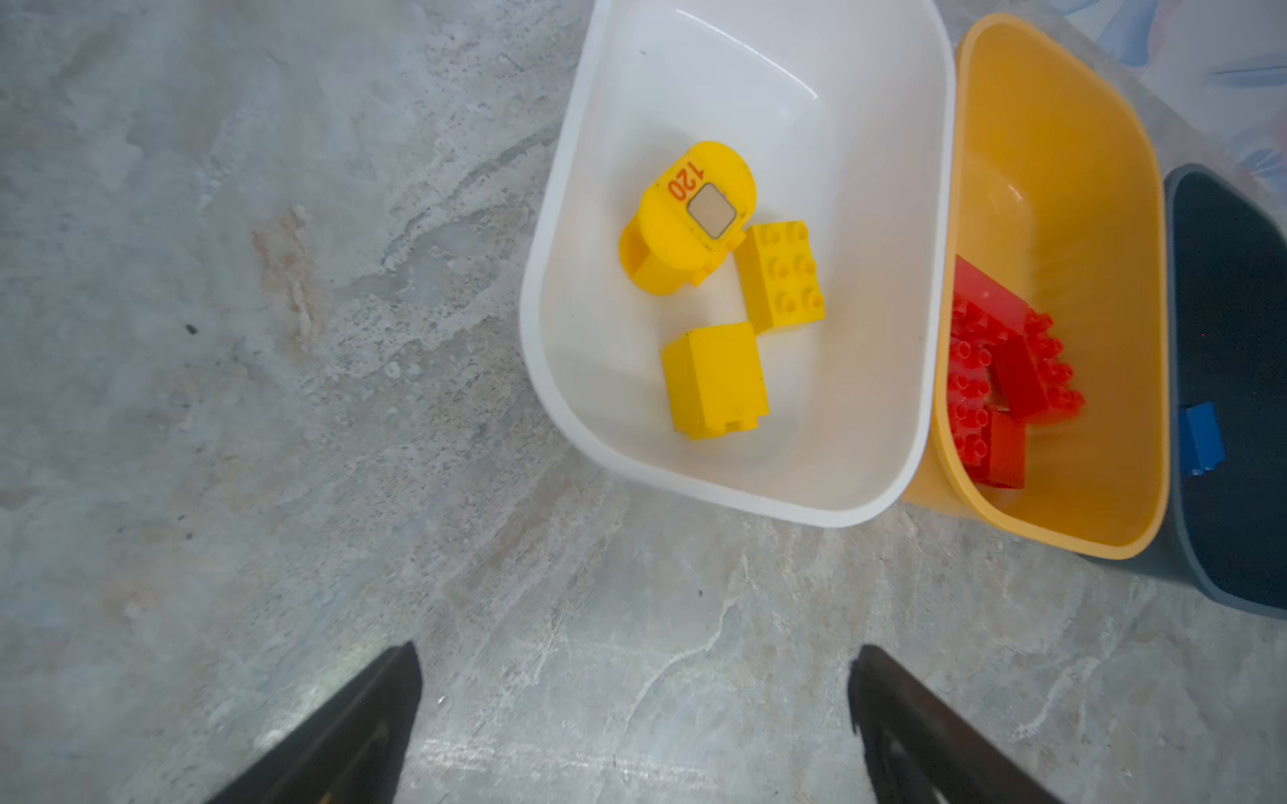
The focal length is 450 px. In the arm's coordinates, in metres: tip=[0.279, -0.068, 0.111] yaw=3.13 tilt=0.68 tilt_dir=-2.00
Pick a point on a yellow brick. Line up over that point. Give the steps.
Yellow brick: at (775, 258)
Going straight down, the gripper lands at: (552, 579)
Gap right in the image ~ 0.100 m
Gap up in the image ~ 0.138 m
Image right, in the arm's axes = (cos(yaw), sin(yaw)) = (cos(3.13), sin(3.13)) = (-1.000, 0.012)
Image up, in the arm's axes = (-sin(yaw), cos(yaw)) = (-0.012, -1.000)
Move = gap right * image right + gap up * image up = 0.100 * (-1.000, 0.012) + 0.138 * (-0.012, -1.000) = (-0.102, -0.137) m
New position = tip + move = (0.279, -0.068) + (-0.102, -0.137) = (0.177, -0.205) m
Distance to move = sqrt((-0.102)**2 + (-0.137)**2) = 0.171 m
Lined up already (within 0.02 m)? 0.171 >= 0.02, so no
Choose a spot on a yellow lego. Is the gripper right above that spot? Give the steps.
Yellow lego: at (712, 358)
Going straight down, the gripper lands at: (552, 579)
Gap right in the image ~ 0.059 m
Gap up in the image ~ 0.086 m
Image right, in the arm's axes = (cos(yaw), sin(yaw)) = (cos(3.13), sin(3.13)) = (-1.000, 0.012)
Image up, in the arm's axes = (-sin(yaw), cos(yaw)) = (-0.012, -1.000)
Move = gap right * image right + gap up * image up = 0.059 * (-1.000, 0.012) + 0.086 * (-0.012, -1.000) = (-0.060, -0.085) m
New position = tip + move = (0.279, -0.068) + (-0.060, -0.085) = (0.219, -0.153) m
Distance to move = sqrt((-0.060)**2 + (-0.085)**2) = 0.104 m
Lined up (within 0.02 m)? 0.104 >= 0.02, so no
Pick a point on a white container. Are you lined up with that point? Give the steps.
White container: at (820, 85)
Going straight down, the gripper lands at: (552, 579)
Gap right in the image ~ 0.140 m
Gap up in the image ~ 0.244 m
Image right, in the arm's axes = (cos(yaw), sin(yaw)) = (cos(3.13), sin(3.13)) = (-1.000, 0.012)
Image up, in the arm's axes = (-sin(yaw), cos(yaw)) = (-0.012, -1.000)
Move = gap right * image right + gap up * image up = 0.140 * (-1.000, 0.012) + 0.244 * (-0.012, -1.000) = (-0.143, -0.242) m
New position = tip + move = (0.279, -0.068) + (-0.143, -0.242) = (0.136, -0.310) m
Distance to move = sqrt((-0.143)**2 + (-0.242)**2) = 0.281 m
Lined up (within 0.02 m)? 0.281 >= 0.02, so no
